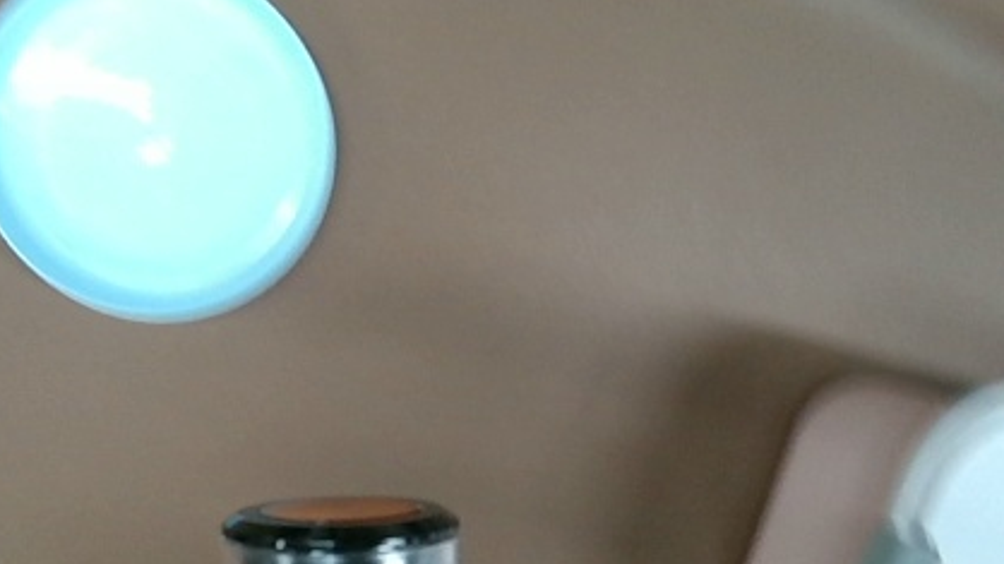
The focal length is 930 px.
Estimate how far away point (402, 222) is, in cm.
53.6
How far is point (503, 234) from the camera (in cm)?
54.8
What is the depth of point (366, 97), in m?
0.517
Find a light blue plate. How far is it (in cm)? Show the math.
Location: (152, 135)
Endpoints: (23, 258), (273, 9)
Apparent size = sqrt((273 - 23)^2 + (258 - 9)^2) = 353 px
Physical size ≈ 18.5 cm
Depth = focal length * physical size / apparent size = 930 * 18.5 / 353 = 48.7 cm
